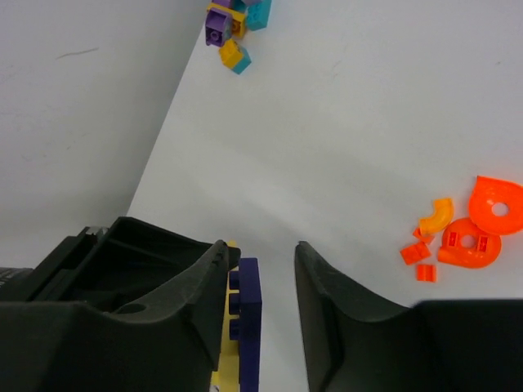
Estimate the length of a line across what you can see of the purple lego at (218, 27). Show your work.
Real span: about 4.0 cm
Edges: (205, 26), (230, 28)
Apparent span = sqrt((230 - 205)^2 + (28 - 26)^2) = 25 px
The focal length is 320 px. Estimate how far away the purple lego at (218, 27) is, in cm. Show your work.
Depth = focal length * real span / apparent span = 320 * 4.0 / 25 = 51.2 cm
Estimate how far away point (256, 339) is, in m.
0.141
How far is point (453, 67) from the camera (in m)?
0.330
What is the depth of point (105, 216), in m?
0.774
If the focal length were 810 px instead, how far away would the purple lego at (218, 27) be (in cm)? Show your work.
Depth = focal length * real span / apparent span = 810 * 4.0 / 25 = 129.6 cm
